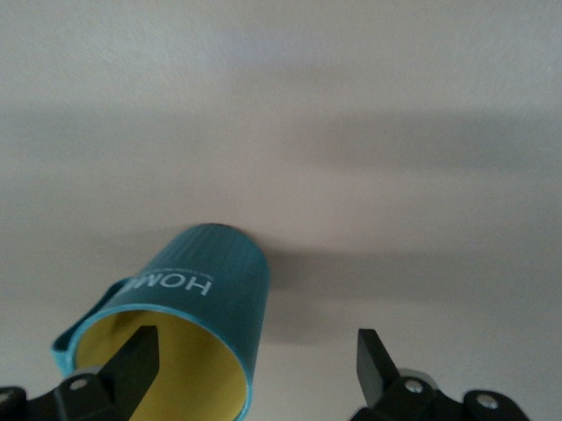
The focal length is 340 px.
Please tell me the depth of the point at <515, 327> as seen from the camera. roughly 23.6 cm
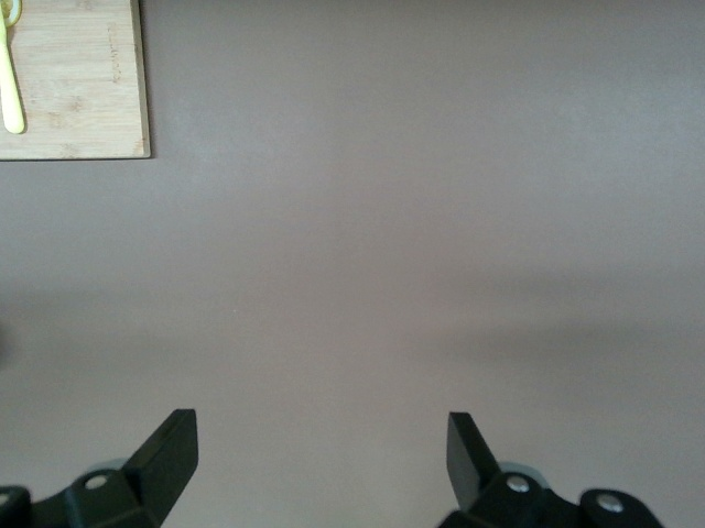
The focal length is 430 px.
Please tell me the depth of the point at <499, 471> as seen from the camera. roughly 11.5 cm
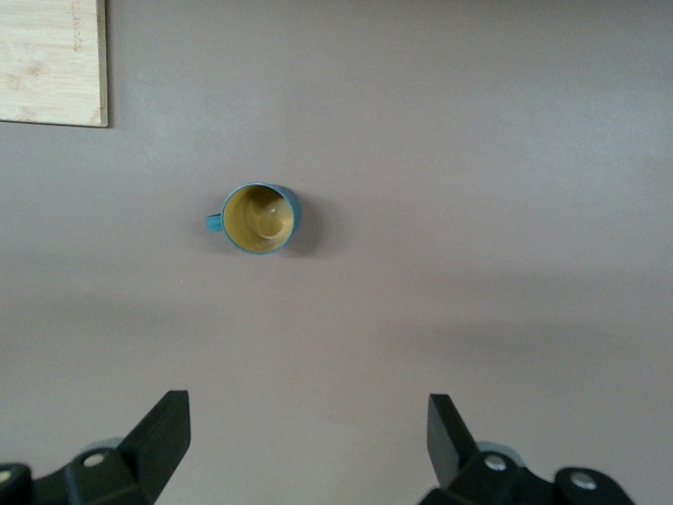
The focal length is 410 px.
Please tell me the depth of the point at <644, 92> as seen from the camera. roughly 51.0 cm
